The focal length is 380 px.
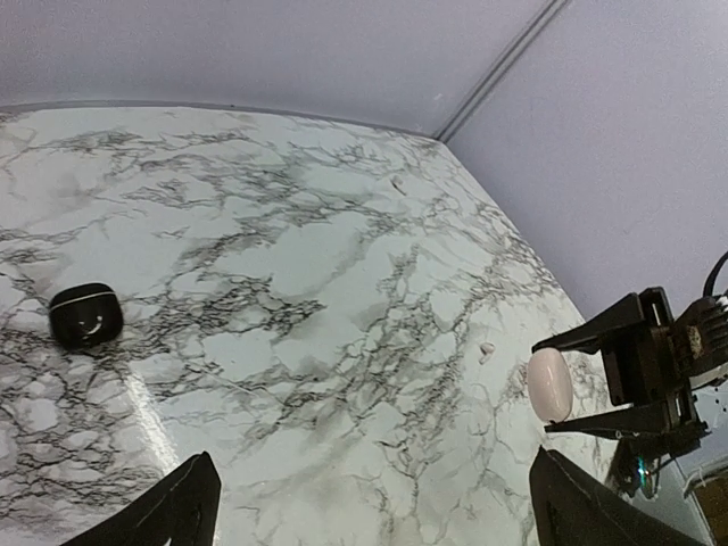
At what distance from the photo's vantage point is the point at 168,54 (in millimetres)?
374

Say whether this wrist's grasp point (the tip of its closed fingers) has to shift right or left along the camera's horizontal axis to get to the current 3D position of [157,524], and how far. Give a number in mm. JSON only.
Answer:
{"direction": "left", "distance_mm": 49}

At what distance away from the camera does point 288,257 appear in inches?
14.49

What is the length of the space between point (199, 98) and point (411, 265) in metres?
0.373

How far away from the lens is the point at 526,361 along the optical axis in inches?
19.10

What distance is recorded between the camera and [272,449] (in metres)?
0.246

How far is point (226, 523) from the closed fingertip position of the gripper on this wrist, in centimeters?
17.2

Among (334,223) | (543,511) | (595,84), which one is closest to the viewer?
(543,511)

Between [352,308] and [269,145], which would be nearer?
[352,308]

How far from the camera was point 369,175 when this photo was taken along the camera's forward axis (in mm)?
553

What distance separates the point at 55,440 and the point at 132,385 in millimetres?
68

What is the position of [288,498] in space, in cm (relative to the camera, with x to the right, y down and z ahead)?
(-5.7, 14.9, 23.0)

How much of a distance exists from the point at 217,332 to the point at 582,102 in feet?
2.612

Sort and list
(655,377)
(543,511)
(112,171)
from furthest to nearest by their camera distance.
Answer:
(112,171)
(655,377)
(543,511)

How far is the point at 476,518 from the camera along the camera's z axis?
0.292 meters

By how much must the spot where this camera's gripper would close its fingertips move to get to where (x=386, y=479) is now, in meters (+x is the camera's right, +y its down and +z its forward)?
(0.011, 0.105, 0.185)

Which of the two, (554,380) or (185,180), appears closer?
(554,380)

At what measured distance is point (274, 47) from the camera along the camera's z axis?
45.7cm

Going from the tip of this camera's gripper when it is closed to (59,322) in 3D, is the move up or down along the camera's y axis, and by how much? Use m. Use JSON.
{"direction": "up", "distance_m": 0.026}

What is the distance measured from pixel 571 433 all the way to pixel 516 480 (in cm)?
15.2

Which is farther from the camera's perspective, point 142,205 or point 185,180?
point 185,180

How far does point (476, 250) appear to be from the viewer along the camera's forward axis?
592mm

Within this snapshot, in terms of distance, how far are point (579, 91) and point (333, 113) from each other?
1.694ft

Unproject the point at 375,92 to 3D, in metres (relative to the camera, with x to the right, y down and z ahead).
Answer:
(0.009, -0.347, 0.652)

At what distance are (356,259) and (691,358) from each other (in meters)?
0.333

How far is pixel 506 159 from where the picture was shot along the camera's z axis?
2.658 ft

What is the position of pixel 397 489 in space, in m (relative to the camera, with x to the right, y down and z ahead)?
(0.021, 0.168, 0.276)
